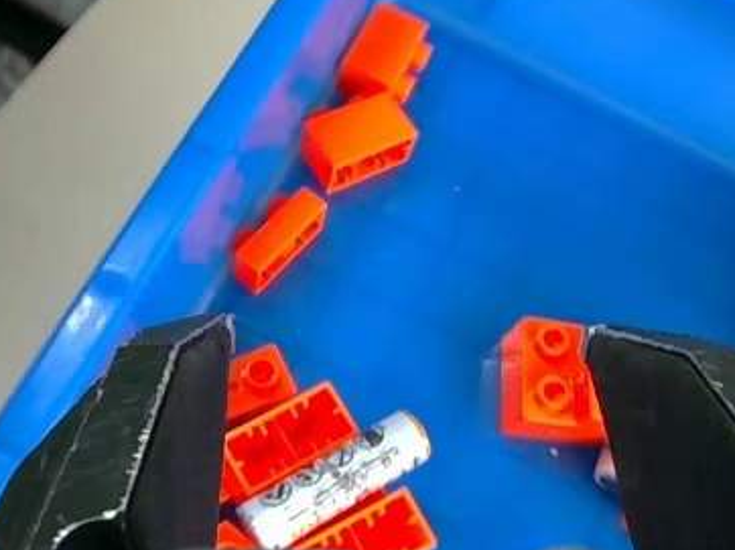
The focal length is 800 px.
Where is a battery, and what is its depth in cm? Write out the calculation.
Position in the image: (329, 467)
Edges: (252, 533), (424, 428)
Size in the image = sqrt((424 - 252)**2 + (533 - 428)**2) = 202 px
Actual size ~ 4.7 cm
Distance = focal length * actual size / size in the image = 800 * 4.7 / 202 = 18.6 cm
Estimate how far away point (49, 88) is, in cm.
23.9
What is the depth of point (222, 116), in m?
0.174
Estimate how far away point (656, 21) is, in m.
0.244
